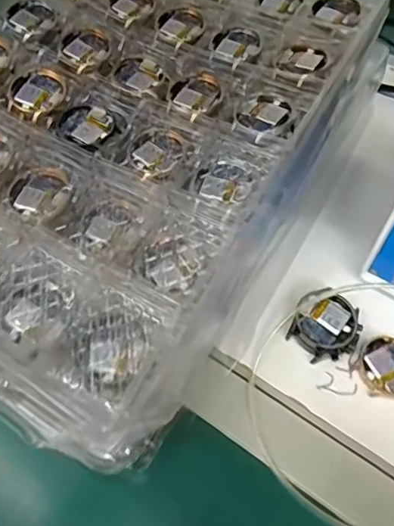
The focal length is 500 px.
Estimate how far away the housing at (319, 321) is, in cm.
37.8
